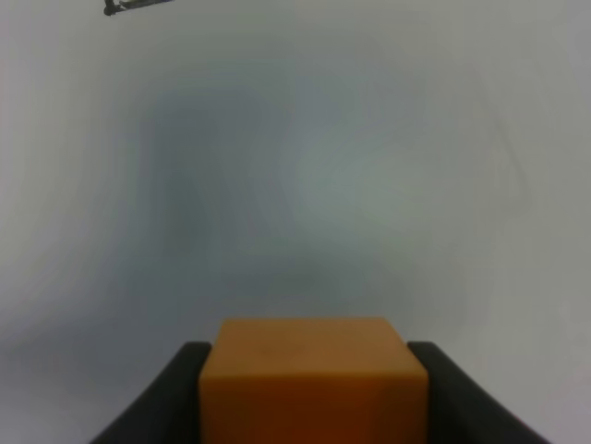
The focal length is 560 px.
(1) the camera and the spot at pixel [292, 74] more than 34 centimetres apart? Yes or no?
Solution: No
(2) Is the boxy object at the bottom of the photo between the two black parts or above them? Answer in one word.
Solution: Between
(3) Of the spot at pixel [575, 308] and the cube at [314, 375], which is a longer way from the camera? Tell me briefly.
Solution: My answer is the spot at pixel [575, 308].
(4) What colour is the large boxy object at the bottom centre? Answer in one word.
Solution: Orange
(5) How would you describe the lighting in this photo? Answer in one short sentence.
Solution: The lighting is dim, with soft shadows across the plain surface.
